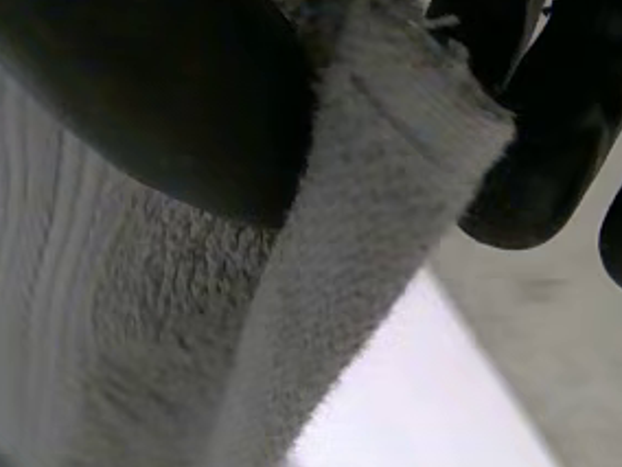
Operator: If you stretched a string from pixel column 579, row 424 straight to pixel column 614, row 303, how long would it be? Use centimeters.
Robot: 9.7
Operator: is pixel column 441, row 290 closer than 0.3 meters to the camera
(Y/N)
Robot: N
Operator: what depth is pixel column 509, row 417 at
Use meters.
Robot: 0.644
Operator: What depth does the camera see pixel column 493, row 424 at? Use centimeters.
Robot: 62.0
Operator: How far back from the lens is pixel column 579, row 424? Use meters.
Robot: 0.640
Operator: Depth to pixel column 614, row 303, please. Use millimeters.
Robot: 627
